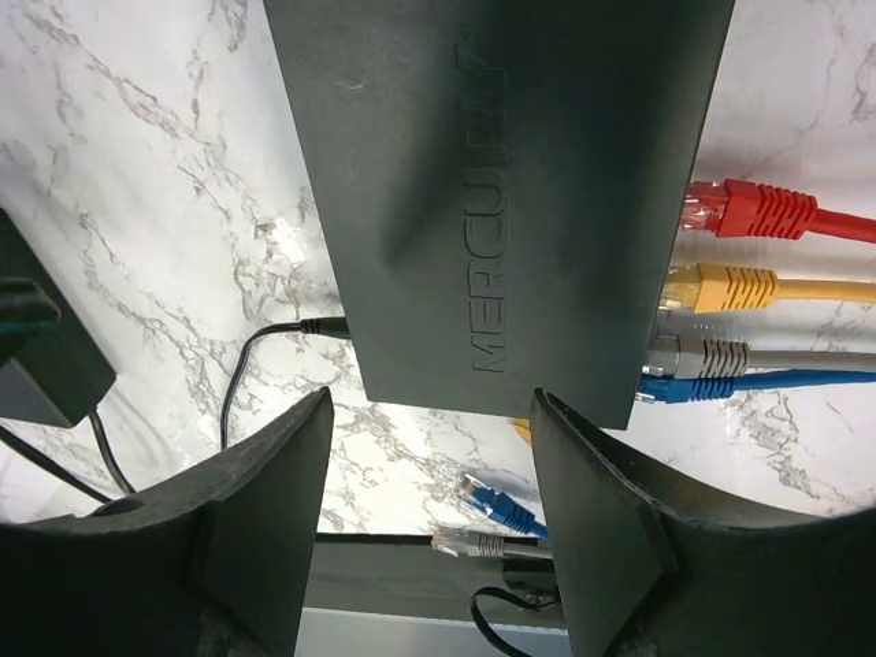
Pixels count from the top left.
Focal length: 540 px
When the red plug seen at (x=746, y=210) and the switch seen at (x=505, y=178) are compared by distance to the fingertips, the closer is the switch.
The approach-axis offset between the TCP and the power brick seen at (x=54, y=370) is 6.9cm.
The lateral offset of the power brick seen at (x=54, y=370) from the gripper fingertips is 17.8cm to the left.
